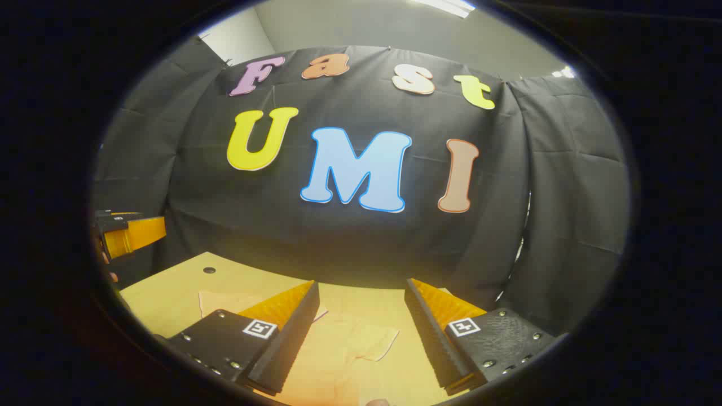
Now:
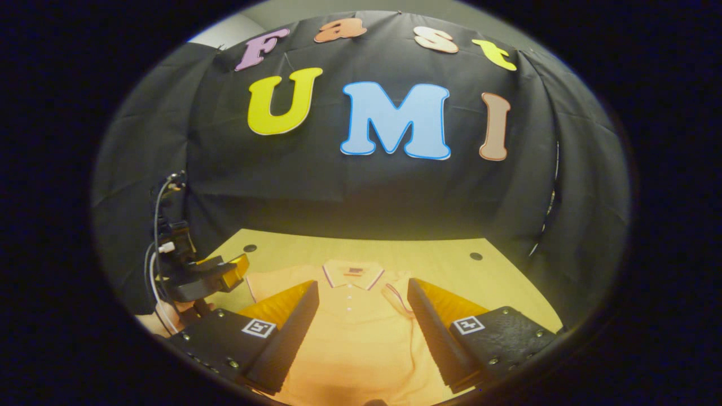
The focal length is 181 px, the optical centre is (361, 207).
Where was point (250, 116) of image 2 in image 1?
[230, 148]
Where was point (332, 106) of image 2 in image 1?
[300, 149]
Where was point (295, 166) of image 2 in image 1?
[259, 203]
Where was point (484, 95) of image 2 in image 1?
[449, 141]
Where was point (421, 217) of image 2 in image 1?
[373, 265]
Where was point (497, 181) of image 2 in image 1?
[458, 232]
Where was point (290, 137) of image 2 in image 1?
[260, 175]
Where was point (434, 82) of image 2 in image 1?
[399, 129]
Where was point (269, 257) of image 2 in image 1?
[225, 282]
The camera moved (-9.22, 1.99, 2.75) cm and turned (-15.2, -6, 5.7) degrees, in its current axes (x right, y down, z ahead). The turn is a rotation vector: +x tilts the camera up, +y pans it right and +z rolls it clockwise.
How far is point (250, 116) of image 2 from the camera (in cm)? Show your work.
In image 1: (230, 148)
Lens distortion: too large to triangulate
Depth by eye: about 50.0 cm
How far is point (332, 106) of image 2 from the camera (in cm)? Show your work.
In image 1: (300, 149)
Lens distortion: too large to triangulate
Depth by eye: about 50.4 cm
